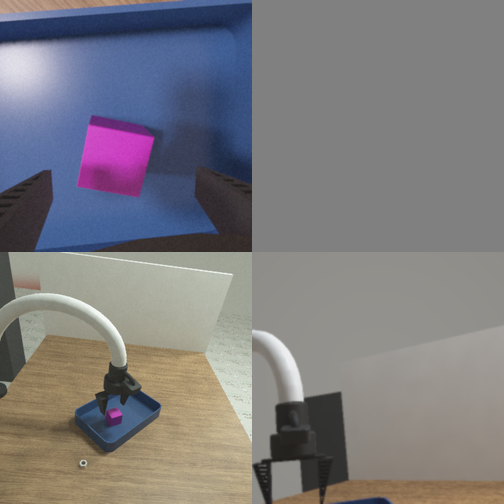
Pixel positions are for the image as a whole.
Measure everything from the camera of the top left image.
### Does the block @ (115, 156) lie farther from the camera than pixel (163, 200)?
no

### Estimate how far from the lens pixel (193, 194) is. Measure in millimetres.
190 mm

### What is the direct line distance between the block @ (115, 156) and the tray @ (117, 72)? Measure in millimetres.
67 mm

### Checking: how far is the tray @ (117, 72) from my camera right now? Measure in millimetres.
162 mm

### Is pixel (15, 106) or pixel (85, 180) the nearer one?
pixel (85, 180)

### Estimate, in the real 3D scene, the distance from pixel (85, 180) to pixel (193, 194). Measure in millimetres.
106 mm

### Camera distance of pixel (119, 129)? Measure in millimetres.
132 mm

